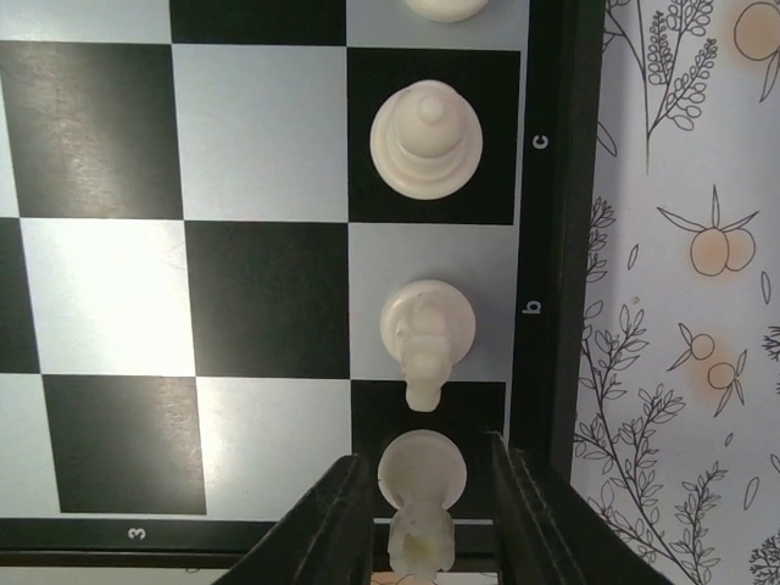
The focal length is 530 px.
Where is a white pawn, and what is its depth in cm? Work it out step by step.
Pixel: (424, 134)
Opposite edges: (385, 182), (466, 101)
Span in pixels = √((466 - 385)² + (182 - 101)²) = 115 px
Actual span ≈ 2.0 cm
Depth = focal length × actual span / span in pixels = 530 × 2.0 / 115 = 9.2 cm
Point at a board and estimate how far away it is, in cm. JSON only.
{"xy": [170, 240], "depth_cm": 10.1}
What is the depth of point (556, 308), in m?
0.104
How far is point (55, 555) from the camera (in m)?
0.115
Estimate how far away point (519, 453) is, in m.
0.093
